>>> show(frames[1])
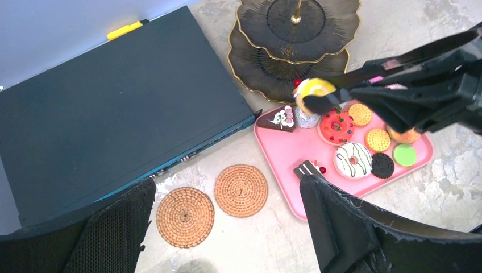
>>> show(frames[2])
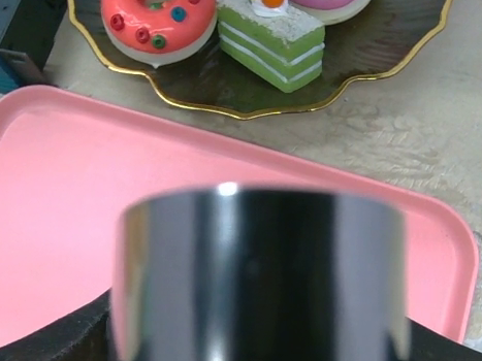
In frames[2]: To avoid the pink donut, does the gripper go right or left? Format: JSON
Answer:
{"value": "right"}
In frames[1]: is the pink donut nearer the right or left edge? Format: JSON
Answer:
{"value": "right"}
